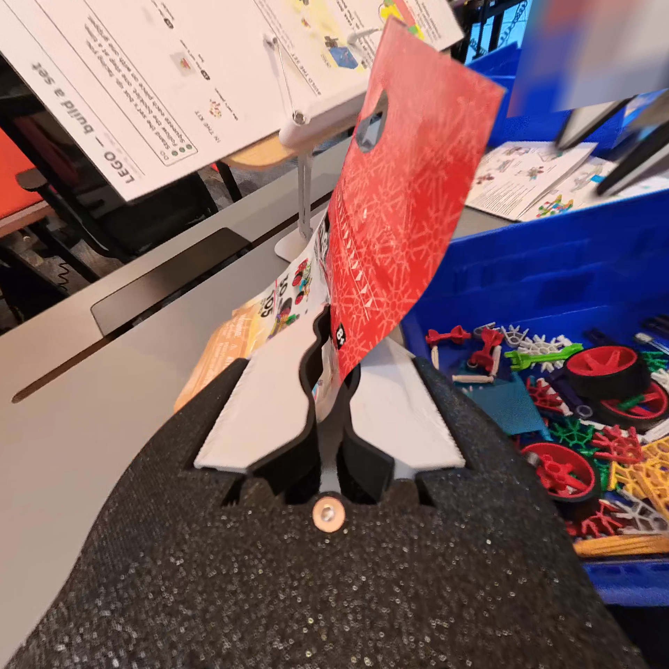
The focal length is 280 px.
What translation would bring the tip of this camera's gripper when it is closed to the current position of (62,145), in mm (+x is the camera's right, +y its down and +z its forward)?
(-856, -581, 732)

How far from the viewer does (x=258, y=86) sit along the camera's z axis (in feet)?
0.837

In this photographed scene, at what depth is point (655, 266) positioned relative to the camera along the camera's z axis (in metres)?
0.236

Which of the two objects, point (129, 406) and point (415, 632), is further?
point (129, 406)

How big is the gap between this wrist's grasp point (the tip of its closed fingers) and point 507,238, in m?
0.167

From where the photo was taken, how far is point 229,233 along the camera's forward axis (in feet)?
1.655

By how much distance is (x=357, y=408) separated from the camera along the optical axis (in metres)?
0.077

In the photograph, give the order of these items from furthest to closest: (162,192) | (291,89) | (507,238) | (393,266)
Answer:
(162,192), (291,89), (507,238), (393,266)

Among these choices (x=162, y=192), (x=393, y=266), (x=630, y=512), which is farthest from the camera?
(x=162, y=192)

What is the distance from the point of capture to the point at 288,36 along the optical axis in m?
0.269

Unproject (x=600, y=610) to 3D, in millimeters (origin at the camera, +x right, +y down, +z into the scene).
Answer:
(41, 43, 43)

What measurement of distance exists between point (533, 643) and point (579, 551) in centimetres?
18.0

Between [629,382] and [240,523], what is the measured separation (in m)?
0.250

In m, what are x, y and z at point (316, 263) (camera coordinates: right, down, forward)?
(-0.011, -0.045, 0.176)

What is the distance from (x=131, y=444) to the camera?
280mm

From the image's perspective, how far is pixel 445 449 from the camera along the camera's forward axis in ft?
0.218

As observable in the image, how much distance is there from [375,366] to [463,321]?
216 mm

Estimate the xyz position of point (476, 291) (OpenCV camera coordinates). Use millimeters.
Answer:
(129, -39, 254)

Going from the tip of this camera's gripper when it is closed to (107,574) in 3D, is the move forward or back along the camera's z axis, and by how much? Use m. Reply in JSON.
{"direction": "back", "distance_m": 0.105}

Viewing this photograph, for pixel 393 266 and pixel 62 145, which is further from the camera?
pixel 62 145

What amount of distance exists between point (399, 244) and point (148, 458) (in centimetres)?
8.5

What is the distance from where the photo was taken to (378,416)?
0.245 ft

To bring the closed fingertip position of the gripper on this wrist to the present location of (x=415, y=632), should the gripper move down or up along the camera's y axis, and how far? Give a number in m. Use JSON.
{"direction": "down", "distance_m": 0.057}

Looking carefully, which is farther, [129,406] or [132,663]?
[129,406]

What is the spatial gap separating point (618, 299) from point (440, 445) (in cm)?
31.0

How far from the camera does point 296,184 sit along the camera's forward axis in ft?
1.895

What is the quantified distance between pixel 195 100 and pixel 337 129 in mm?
130
